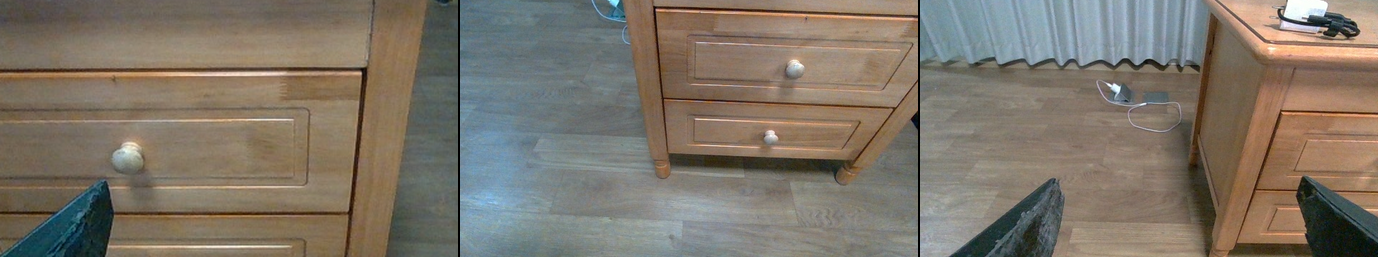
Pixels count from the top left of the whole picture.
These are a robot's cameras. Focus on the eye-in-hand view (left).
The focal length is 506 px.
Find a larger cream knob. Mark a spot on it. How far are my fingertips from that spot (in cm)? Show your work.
Where the fingertips would meet: pixel (307, 193), depth: about 10.0 cm
Larger cream knob: pixel (128, 157), depth: about 39.8 cm
Forward = object depth - fingertip depth = 39.8 - 10.0 = 29.8 cm
Right of the fingertips: about -11.8 cm
Down from the fingertips: about 3.8 cm
Distance = sqrt(forward^2 + right^2 + down^2) = sqrt(29.8^2 + (-11.8)^2 + 3.8^2) = 32.3 cm
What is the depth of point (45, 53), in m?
0.367
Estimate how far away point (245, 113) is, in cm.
39.5
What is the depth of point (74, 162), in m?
0.423
